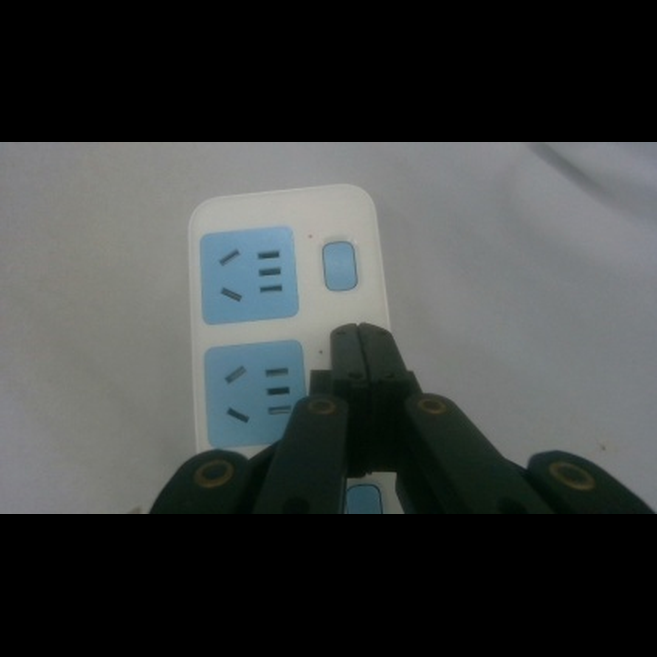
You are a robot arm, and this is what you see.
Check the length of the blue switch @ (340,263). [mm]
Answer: Around 18 mm, longest side.
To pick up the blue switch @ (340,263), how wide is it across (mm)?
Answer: Best guess: 11 mm.
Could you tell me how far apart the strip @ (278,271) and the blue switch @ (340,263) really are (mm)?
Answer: My estimate is 22 mm.
